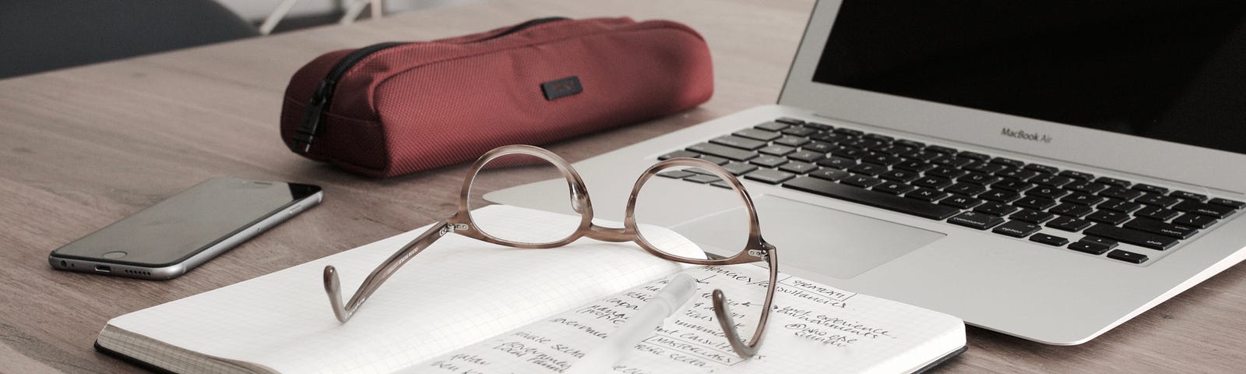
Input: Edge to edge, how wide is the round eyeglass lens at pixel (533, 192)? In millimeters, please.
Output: 45
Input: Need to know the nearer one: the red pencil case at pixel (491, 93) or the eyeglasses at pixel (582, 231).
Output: eyeglasses
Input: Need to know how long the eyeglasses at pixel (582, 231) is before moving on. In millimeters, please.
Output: 148
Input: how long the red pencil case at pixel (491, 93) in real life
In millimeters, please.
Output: 188
